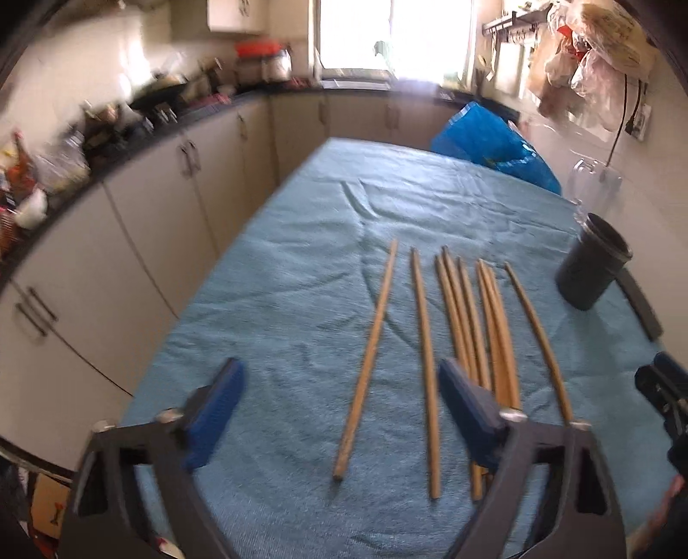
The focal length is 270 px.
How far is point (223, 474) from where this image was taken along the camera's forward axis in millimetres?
129

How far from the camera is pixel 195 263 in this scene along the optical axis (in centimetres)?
104.3

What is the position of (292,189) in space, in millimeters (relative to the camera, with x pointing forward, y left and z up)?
(372, 74, 147)

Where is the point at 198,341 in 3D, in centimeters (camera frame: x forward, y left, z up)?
(19.6, 12.0, -4.5)

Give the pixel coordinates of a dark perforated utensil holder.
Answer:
[594,271]

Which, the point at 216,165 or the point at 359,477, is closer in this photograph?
the point at 359,477

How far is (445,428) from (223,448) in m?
0.155

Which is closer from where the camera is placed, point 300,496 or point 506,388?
point 300,496

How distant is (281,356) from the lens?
194 millimetres

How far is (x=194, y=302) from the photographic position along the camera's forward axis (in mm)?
222

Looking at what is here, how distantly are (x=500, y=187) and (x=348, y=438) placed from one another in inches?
20.69

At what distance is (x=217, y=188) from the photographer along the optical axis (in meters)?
1.068

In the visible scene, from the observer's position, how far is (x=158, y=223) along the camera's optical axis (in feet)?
2.491

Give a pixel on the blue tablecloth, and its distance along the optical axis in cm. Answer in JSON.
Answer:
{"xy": [301, 275], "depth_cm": 25.3}

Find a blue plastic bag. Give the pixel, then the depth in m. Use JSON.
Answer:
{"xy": [490, 146], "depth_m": 0.677}

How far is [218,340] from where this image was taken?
19.9cm

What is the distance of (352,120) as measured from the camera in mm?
1276

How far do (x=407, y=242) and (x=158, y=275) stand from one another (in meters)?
0.919

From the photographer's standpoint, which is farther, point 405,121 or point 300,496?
point 405,121

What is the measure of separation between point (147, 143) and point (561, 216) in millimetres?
1160
